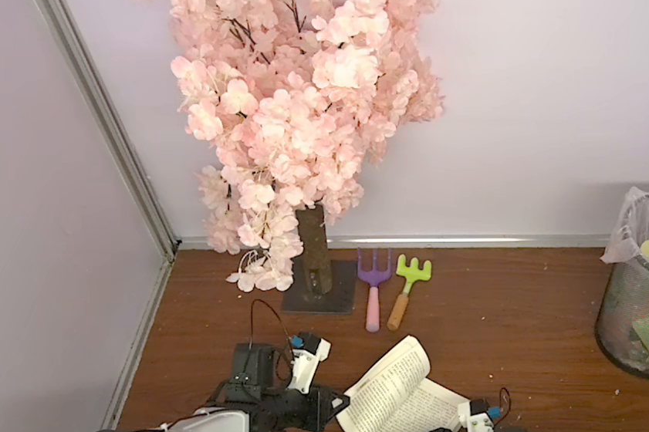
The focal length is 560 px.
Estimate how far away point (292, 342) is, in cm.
84.8
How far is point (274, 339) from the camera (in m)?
0.838
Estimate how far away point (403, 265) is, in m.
1.183
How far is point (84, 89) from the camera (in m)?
0.954
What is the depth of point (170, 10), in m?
0.709
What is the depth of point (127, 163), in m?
1.079
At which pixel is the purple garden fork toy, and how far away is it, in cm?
(373, 278), 116.9 cm
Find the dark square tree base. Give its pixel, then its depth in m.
(339, 298), 1.146 m
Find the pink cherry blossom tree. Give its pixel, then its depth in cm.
(289, 86), 68.8 cm
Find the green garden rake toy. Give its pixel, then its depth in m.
(410, 272), 1.176 m
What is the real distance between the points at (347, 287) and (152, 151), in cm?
46.9
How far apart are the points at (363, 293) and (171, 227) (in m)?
0.477
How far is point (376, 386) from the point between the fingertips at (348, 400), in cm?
5.3
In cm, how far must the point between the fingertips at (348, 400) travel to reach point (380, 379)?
6.4
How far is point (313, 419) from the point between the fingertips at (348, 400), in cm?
10.6
